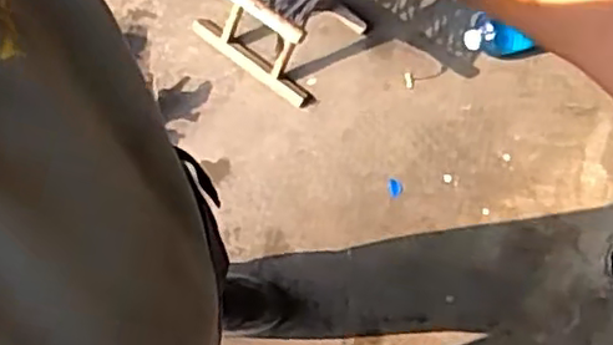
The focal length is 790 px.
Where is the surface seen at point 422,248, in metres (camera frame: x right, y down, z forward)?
(0.226, 0.146, 1.544)

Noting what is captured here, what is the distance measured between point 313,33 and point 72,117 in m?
1.35

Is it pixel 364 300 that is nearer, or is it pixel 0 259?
pixel 0 259

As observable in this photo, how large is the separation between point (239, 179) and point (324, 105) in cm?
23.2

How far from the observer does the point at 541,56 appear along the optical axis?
1.63m

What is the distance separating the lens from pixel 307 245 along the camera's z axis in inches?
60.40

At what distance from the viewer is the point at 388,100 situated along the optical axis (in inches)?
63.81

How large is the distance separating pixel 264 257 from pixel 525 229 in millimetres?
509

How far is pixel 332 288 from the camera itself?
1.50 metres

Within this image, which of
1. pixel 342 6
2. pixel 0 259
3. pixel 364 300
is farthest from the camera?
pixel 342 6

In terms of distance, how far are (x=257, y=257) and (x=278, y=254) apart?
4.1 cm

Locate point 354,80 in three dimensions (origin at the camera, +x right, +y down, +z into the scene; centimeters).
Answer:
(10.0, -19.2, 163.6)

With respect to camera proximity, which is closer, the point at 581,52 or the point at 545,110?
the point at 581,52

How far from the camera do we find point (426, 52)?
164.7 cm

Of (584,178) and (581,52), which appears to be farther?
(584,178)

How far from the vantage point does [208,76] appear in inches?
63.61

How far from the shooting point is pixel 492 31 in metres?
1.58

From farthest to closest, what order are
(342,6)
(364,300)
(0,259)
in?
(342,6) → (364,300) → (0,259)

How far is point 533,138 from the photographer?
1.59m

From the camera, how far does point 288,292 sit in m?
1.48

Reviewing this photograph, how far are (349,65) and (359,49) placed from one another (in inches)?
1.66

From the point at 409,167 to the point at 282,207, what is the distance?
26.4 cm

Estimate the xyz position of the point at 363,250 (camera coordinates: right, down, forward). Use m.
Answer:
(0.110, 0.150, 1.537)
